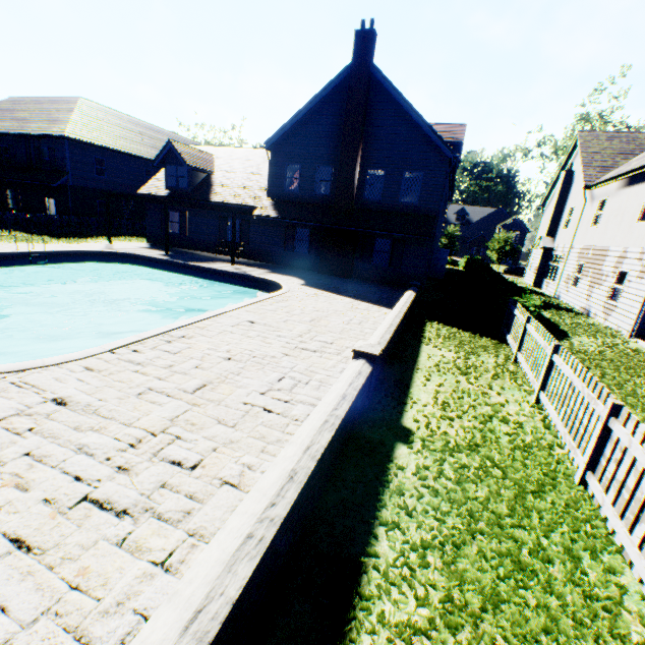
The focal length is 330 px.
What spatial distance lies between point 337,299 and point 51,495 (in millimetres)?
11021

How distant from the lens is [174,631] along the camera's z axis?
1639 mm

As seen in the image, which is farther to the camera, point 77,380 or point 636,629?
point 77,380

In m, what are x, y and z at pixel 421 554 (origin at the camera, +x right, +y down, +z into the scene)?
(0.95, 2.22, 3.10)

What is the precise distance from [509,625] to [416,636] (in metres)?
0.80

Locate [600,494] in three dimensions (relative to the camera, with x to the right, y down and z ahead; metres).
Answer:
(3.30, 2.04, 3.85)

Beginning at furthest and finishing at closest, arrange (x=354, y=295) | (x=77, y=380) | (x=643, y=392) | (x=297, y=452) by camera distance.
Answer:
(x=354, y=295)
(x=643, y=392)
(x=77, y=380)
(x=297, y=452)

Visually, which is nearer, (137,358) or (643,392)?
(137,358)

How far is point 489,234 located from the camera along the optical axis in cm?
7056

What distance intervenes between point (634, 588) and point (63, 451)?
613cm

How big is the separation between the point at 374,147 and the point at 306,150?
13.1 ft

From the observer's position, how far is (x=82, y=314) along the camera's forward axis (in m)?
15.4

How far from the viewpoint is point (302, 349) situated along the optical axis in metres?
7.73

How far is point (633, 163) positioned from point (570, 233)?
4916 millimetres

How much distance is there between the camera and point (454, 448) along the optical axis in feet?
15.6

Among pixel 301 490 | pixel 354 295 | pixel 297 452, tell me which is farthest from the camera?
pixel 354 295

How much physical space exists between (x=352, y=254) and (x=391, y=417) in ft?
47.2

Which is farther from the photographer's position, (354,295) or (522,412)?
(354,295)

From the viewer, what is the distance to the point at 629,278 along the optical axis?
13834 millimetres

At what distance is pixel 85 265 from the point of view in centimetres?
1790

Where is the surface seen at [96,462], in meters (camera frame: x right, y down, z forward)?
(-2.58, 1.59, 3.71)

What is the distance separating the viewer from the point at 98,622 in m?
2.31

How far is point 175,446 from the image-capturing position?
4.11 m
